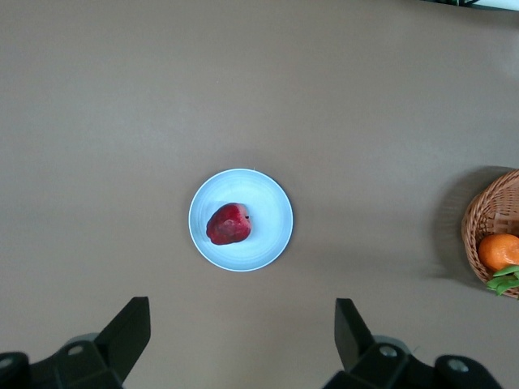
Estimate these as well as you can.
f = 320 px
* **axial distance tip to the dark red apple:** 0.393 m
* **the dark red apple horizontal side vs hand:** left
